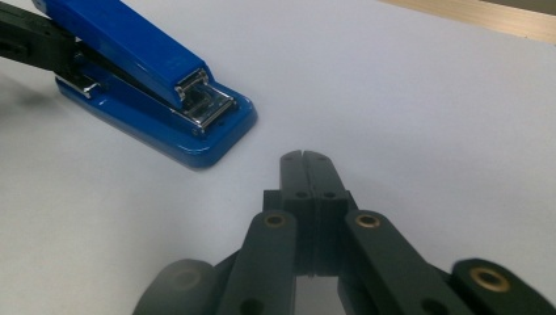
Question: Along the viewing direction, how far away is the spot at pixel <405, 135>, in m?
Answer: 0.150

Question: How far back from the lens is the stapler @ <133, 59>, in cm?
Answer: 13.2

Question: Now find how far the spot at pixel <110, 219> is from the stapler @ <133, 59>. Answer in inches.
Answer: 2.9

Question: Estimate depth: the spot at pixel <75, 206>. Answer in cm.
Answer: 13.1

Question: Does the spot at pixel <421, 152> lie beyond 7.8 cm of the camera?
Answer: Yes.

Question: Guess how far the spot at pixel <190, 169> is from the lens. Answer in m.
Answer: 0.141

